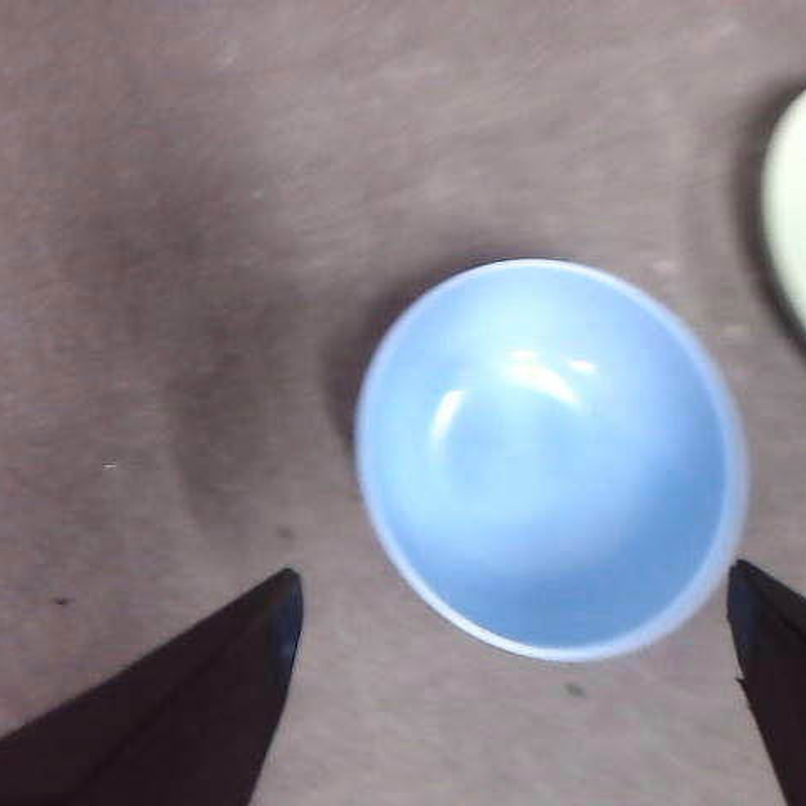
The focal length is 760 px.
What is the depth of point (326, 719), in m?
0.27
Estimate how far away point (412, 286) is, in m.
0.32
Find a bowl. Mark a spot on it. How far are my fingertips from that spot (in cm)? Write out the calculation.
Where the fingertips would meet: pixel (524, 587), depth ≈ 12.3 cm
Bowl: pixel (551, 471), depth ≈ 30.4 cm
Ahead = object depth - fingertip depth = 30.4 - 12.3 = 18.1 cm
Right of the fingertips ≈ 1.2 cm
Down from the fingertips ≈ -0.3 cm
Straight-line distance = √(ahead² + right² + down²) = √(18.1² + 1.2² + (-0.3)²) = 18.1 cm
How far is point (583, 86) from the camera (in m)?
0.37
